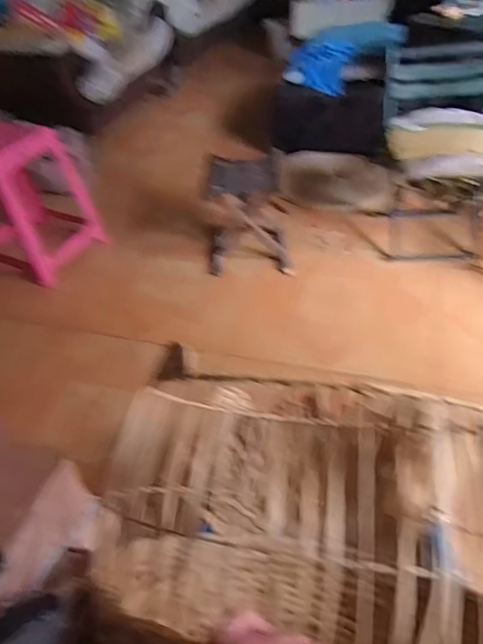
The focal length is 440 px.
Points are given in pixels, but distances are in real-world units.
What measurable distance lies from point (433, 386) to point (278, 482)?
0.576m

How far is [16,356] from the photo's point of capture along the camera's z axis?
4.037 feet

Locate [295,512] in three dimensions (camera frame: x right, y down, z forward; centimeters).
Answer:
(10.2, 36.1, 83.0)

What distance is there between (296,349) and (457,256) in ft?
2.348

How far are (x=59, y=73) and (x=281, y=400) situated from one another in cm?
199.0

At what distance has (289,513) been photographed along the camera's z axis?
0.831 m

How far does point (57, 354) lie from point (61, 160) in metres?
0.734

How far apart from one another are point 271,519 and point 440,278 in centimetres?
91.9

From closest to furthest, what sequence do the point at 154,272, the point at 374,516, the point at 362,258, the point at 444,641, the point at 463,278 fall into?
the point at 444,641, the point at 374,516, the point at 463,278, the point at 362,258, the point at 154,272

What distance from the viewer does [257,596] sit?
773 millimetres

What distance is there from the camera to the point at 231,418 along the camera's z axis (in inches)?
33.55

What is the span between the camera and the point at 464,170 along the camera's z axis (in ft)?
4.180

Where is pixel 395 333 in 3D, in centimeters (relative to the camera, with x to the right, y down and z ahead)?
(46.0, 3.3, 130.8)

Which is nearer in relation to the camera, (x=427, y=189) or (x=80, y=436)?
(x=80, y=436)

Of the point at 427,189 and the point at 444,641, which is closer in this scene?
the point at 444,641

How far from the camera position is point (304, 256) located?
1511mm

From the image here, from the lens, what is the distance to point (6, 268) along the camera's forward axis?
5.539ft

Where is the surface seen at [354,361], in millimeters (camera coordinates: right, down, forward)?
(334, 118, 1297)

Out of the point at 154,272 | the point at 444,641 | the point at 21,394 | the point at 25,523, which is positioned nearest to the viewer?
the point at 444,641

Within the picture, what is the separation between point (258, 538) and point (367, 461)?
0.248m

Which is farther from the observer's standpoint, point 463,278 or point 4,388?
point 463,278

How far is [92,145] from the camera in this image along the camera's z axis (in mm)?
2259

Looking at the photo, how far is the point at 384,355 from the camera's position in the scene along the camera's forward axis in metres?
1.291
